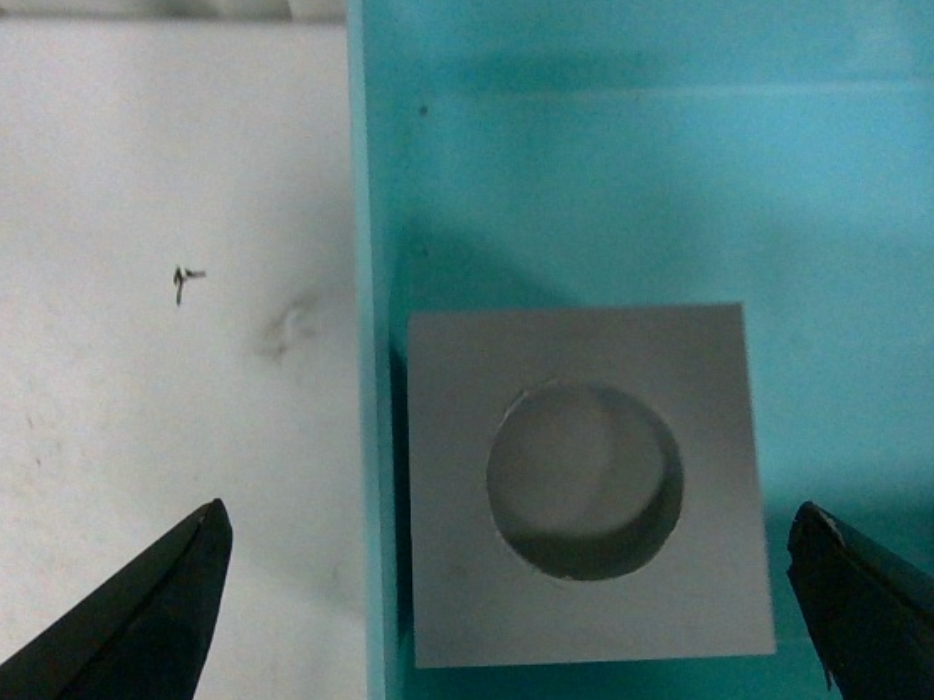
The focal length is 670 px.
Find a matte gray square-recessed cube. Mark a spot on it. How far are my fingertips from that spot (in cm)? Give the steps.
Where the fingertips would meet: pixel (494, 509), depth ≈ 10.2 cm
Matte gray square-recessed cube: pixel (588, 525), depth ≈ 17.5 cm
Forward = object depth - fingertip depth = 17.5 - 10.2 = 7.3 cm
Right of the fingertips ≈ 3.1 cm
Down from the fingertips ≈ 2.0 cm
Straight-line distance = √(forward² + right² + down²) = √(7.3² + 3.1² + 2.0²) = 8.2 cm
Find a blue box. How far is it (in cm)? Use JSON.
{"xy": [598, 130], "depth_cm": 26.3}
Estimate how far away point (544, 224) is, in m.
0.258
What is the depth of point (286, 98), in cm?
27.1
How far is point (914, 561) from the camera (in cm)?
24.6
